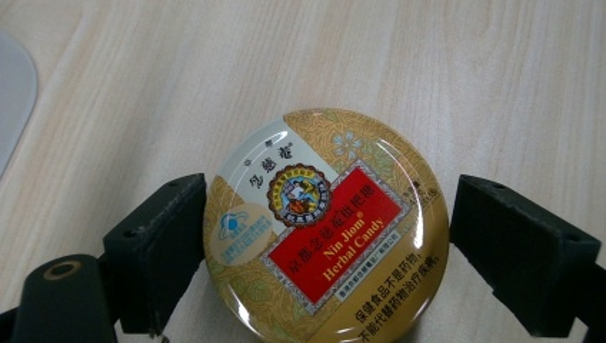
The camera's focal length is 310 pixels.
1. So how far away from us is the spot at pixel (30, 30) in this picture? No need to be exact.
approximately 12 centimeters
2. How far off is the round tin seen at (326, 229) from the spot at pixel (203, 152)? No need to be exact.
approximately 6 centimeters
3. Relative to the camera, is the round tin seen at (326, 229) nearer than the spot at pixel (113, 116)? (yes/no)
yes
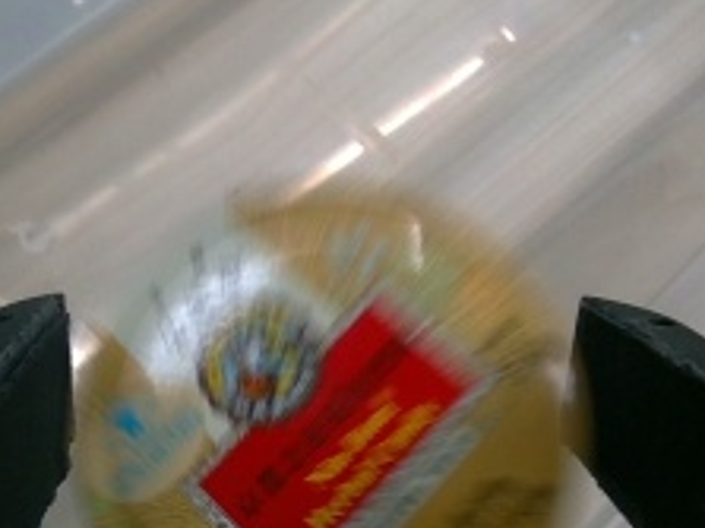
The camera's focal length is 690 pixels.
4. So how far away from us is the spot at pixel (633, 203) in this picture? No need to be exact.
approximately 25 centimeters
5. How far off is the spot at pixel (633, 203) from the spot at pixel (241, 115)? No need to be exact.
approximately 14 centimeters
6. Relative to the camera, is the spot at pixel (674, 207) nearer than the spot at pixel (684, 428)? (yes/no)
no
